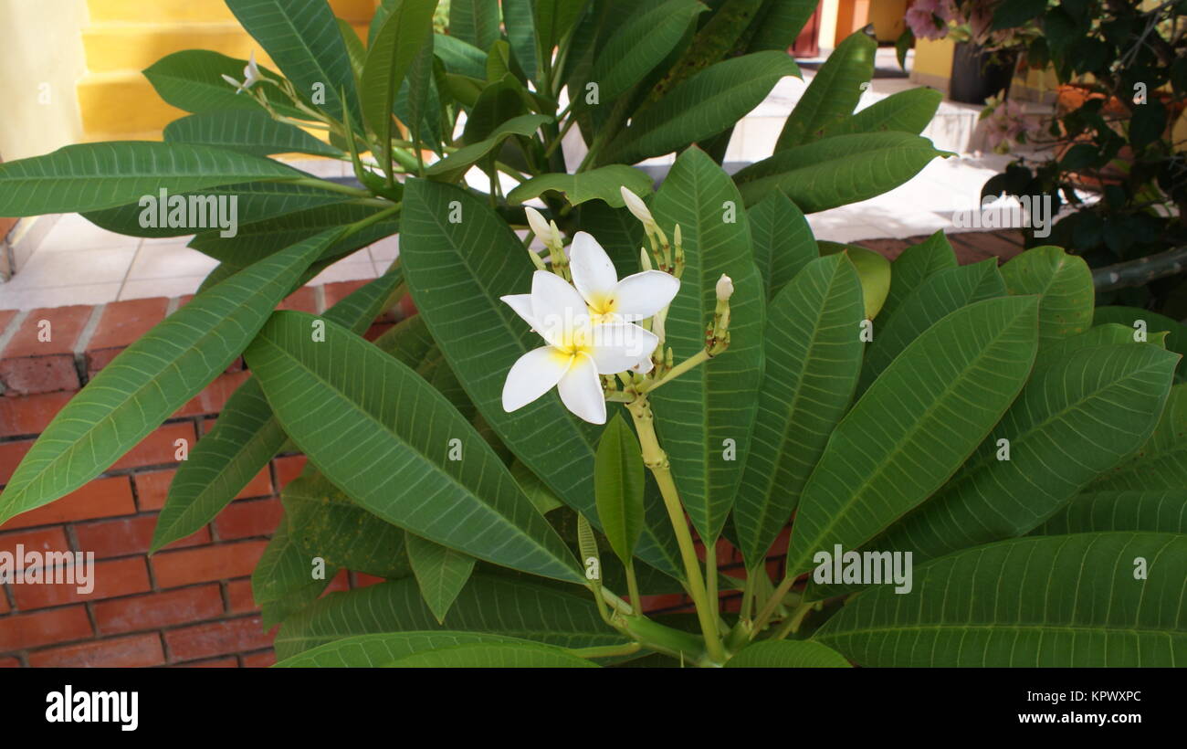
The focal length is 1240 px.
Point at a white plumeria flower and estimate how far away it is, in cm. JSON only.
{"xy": [571, 349], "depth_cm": 68.6}
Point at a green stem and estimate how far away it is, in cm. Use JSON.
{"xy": [677, 523], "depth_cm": 81.1}
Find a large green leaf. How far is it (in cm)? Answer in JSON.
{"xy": [499, 340], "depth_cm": 92.5}
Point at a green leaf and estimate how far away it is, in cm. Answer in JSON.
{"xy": [729, 375], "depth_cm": 88.1}
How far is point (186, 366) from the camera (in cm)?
86.0
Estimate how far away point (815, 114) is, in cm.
117.6
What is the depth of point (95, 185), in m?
0.885
